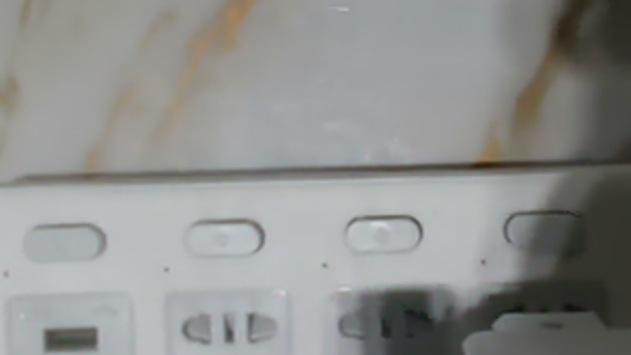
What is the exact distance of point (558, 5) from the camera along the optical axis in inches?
11.01

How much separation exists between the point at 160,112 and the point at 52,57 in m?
0.04

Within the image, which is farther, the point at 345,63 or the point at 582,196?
the point at 345,63

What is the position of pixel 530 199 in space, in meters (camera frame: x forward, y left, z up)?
(0.253, -0.057, -0.006)

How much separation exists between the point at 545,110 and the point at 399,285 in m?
0.07

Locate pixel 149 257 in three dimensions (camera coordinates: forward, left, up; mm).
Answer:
(262, 44, -21)

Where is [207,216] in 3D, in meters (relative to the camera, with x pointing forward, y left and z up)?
(0.260, 0.028, -0.010)

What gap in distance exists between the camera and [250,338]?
26.1 cm

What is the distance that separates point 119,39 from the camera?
0.29 metres

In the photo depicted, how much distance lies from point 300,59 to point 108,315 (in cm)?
9.0

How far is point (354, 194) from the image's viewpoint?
0.26 m

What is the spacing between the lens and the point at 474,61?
11.13 inches

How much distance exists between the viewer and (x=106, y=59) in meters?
0.29

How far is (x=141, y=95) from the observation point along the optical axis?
0.961ft

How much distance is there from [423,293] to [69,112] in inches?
4.68

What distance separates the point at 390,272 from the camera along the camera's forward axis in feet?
0.84

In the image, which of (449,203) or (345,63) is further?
(345,63)

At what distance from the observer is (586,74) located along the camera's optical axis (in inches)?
11.01

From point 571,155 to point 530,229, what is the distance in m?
0.04

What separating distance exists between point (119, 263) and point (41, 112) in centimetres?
6.0
